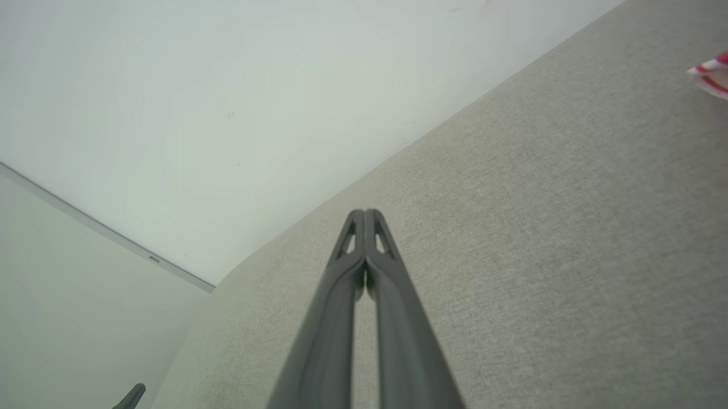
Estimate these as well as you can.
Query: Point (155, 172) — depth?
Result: 786 mm.
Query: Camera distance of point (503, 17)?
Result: 487 mm.
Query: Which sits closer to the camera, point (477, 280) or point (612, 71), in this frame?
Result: Point (477, 280).
